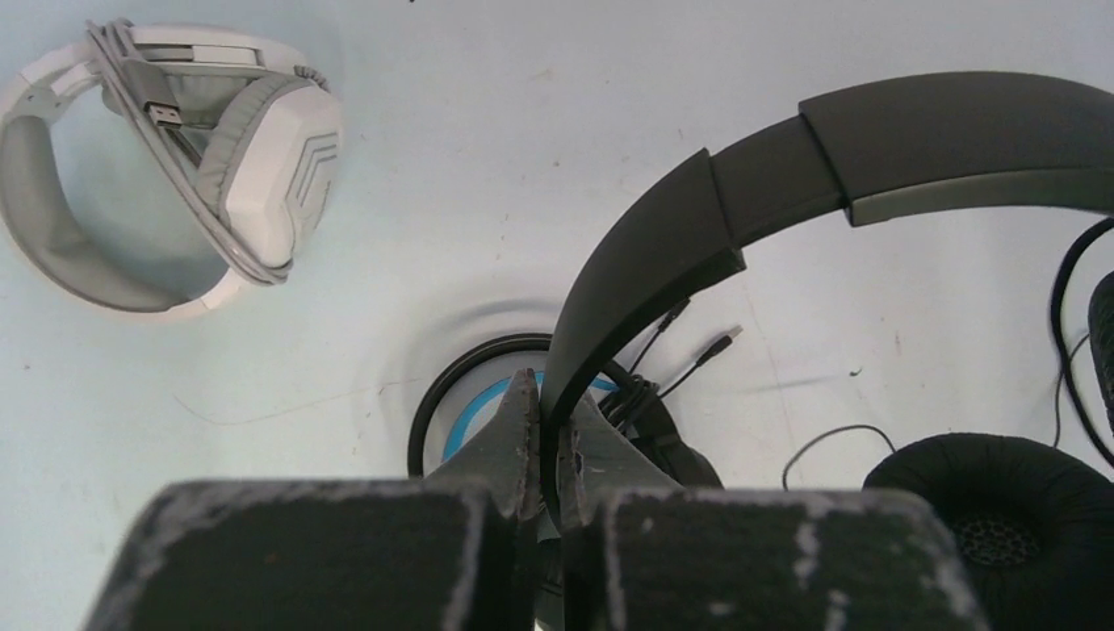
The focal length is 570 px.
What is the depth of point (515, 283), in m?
0.426
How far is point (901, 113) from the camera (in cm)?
7.3
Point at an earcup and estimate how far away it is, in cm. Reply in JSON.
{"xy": [234, 132], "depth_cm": 30.9}
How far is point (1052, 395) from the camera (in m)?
0.488
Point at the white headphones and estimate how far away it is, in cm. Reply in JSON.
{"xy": [218, 82], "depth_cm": 32.0}
